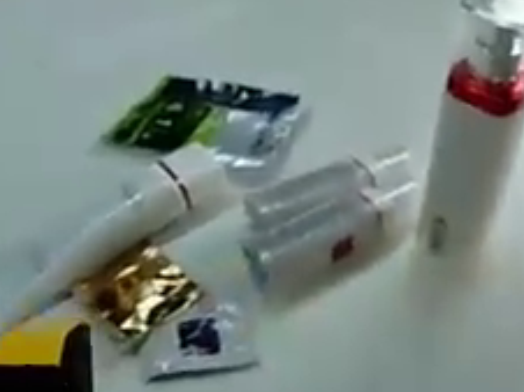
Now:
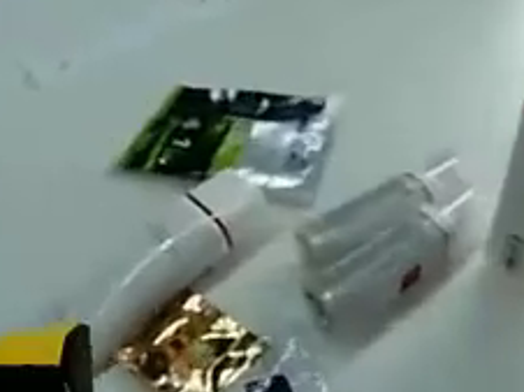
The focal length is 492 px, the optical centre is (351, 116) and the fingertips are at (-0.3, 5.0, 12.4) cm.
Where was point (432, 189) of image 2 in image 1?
[376, 175]
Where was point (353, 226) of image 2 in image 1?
[296, 199]
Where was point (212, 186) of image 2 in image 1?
[180, 156]
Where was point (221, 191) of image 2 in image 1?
[187, 160]
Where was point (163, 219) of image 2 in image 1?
[134, 180]
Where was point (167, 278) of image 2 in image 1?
[127, 228]
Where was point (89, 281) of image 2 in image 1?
[60, 227]
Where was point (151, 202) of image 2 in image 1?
[128, 168]
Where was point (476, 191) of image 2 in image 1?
[416, 180]
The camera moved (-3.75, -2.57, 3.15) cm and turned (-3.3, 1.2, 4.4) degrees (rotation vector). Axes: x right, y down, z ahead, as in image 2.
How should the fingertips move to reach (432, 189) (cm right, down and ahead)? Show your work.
Match in image 1: (376, 175)
Lens distortion: small
With the camera's turn undone = (376, 175) rotated by (3.3, -1.2, -4.4) degrees = (369, 145)
Disparity in x = 369 - 432 = -63 px
Pixels from centre = 369 - 351 = 18 px
Depth = (focal length * move right - pixels from centre * move ahead) / disparity = (492 * (-3.75) - 18 * 3.15) / (-63) = (-1845 - 56.7) / (-63) = -1901.7 / (-63) = 30.2 cm
Right of the camera = (x - centre x) * depth / focal length = (432 - 351) * 30.2 / 492 = 5.0 cm
Down from the camera = (y - centre y) * depth / focal length = (189 - 116) * 30.2 / 492 = 4.5 cm
Offset = (right, down, depth) - fingertips = (5.0, 4.5, 30.2) - (-0.3, 5.0, 12.4) = (5.3, -0.5, 17.8) cm
Between the fingers? no
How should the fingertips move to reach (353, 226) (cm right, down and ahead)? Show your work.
Match in image 1: (296, 199)
Lens distortion: small
With the camera's turn undone = (296, 199) rotated by (3.3, -1.2, -4.4) degrees = (291, 175)
Disparity in x = 291 - 353 = -62 px
Pixels from centre = 291 - 351 = -60 px
Depth = (focal length * move right - pixels from centre * move ahead) / disparity = (492 * (-3.75) - (-60) * 3.15) / (-62) = (-1845 - (-189)) / (-62) = -1656 / (-62) = 26.7 cm
Right of the camera = (x - centre x) * depth / focal length = (353 - 351) * 26.7 / 492 = 0.1 cm
Down from the camera = (y - centre y) * depth / focal length = (226 - 116) * 26.7 / 492 = 6.0 cm
Offset = (right, down, depth) - fingertips = (0.1, 6.0, 26.7) - (-0.3, 5.0, 12.4) = (0.4, 1.0, 14.3) cm
Between the fingers? no
